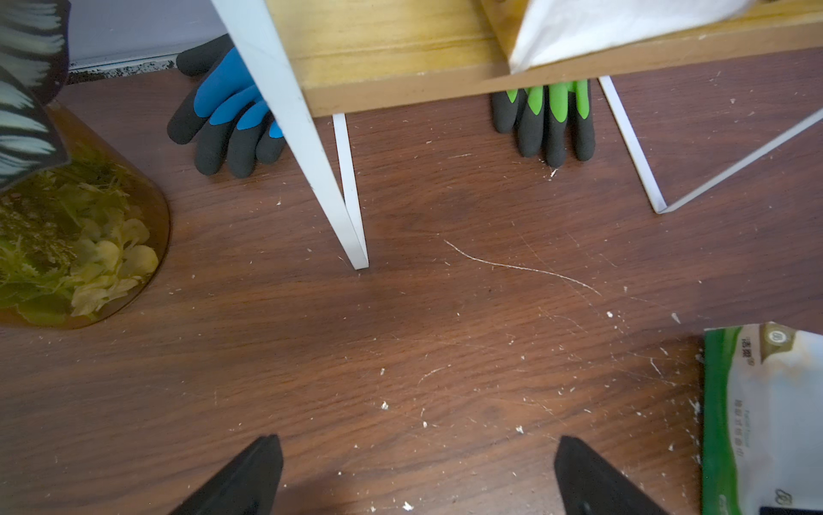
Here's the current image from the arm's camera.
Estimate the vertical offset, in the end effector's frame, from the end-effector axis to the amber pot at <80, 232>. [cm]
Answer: Move the gripper 2.8 cm up.
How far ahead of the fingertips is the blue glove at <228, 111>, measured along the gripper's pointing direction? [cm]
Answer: 22.6 cm along the approach axis.
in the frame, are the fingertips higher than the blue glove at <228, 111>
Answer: No.
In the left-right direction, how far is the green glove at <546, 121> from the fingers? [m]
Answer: I'd say 0.128 m right.
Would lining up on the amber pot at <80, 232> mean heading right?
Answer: no
